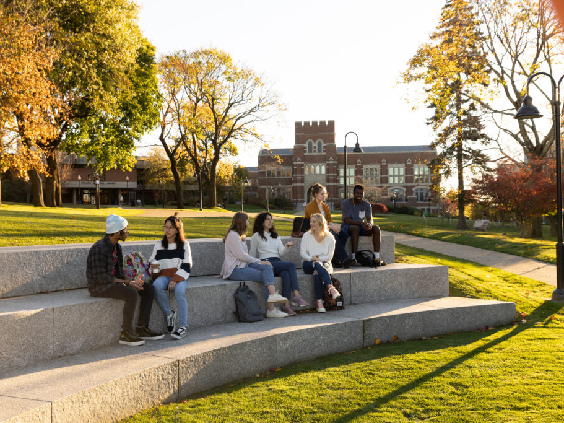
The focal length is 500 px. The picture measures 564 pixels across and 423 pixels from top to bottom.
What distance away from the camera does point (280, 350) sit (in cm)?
579

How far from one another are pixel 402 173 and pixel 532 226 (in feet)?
174

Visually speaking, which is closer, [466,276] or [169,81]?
[466,276]

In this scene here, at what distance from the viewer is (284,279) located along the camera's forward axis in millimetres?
7238

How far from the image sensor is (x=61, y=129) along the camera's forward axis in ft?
84.5

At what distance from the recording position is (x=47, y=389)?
3.93 m

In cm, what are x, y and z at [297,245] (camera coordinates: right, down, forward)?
(28, 62, 899)

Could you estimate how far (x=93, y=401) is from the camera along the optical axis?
394 centimetres

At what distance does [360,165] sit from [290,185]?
11379mm

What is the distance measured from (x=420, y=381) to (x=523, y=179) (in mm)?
19706

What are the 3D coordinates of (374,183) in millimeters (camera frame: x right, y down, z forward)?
(14204, -4267, 76391)

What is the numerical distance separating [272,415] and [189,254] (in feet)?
8.83

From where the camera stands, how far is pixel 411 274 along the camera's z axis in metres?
8.85

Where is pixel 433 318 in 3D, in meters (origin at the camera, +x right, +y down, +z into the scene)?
(2.25, 1.59, 7.45)

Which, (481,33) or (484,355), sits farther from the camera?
(481,33)

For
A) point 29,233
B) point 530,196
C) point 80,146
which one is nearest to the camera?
point 29,233

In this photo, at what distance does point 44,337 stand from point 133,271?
1.30m

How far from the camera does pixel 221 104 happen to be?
37.0 meters

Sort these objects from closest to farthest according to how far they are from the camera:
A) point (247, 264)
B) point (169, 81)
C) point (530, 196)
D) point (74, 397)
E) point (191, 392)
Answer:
point (74, 397), point (191, 392), point (247, 264), point (530, 196), point (169, 81)

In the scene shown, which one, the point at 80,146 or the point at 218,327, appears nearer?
the point at 218,327

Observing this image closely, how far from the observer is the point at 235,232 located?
727cm

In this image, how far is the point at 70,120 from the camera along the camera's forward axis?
2365 centimetres

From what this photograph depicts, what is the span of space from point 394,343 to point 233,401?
3047mm
